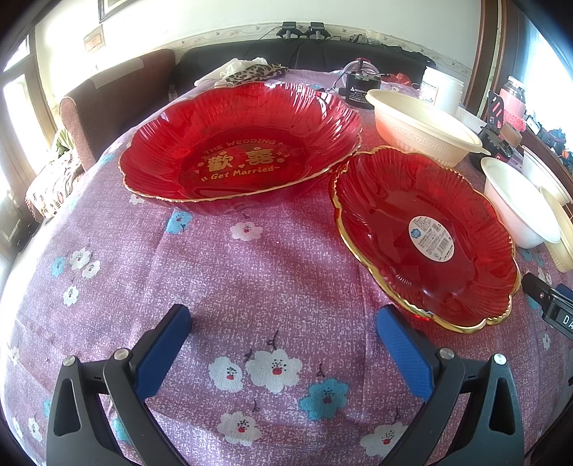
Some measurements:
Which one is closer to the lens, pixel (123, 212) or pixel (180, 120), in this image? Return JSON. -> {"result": "pixel (123, 212)"}
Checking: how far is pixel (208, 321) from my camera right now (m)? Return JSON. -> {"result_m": 0.108}
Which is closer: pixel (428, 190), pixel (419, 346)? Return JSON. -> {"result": "pixel (419, 346)"}
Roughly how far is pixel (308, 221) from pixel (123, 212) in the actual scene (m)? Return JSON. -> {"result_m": 0.158}
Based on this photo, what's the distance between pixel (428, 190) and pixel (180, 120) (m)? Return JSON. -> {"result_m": 0.259}
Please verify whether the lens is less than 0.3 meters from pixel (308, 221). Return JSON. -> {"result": true}
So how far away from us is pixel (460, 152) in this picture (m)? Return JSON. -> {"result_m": 0.141}
